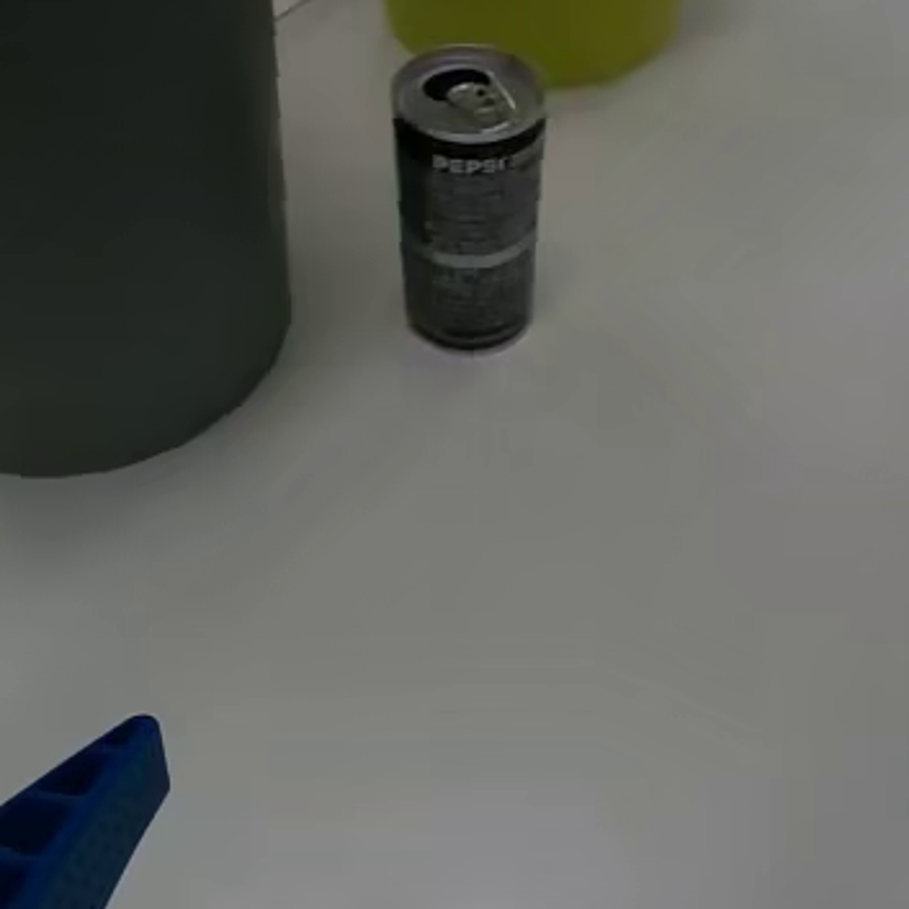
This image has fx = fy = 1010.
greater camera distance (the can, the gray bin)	can
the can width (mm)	50
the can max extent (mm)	113
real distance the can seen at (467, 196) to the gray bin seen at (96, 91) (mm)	124
